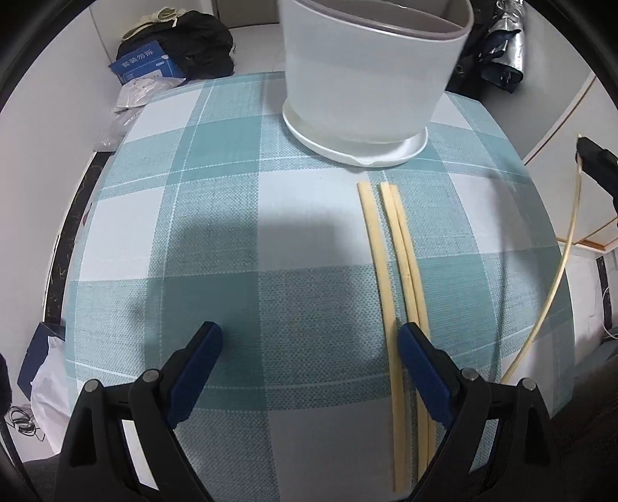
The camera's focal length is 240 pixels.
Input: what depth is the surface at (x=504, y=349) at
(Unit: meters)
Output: 0.120 m
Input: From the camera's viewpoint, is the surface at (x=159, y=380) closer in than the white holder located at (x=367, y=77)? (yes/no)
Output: yes
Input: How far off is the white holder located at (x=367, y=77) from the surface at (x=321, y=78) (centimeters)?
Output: 2.9 cm
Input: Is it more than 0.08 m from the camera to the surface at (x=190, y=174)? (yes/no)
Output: yes
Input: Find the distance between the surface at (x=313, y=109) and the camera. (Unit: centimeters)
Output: 13.5 cm
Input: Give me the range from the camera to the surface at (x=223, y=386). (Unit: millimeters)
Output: 112 mm
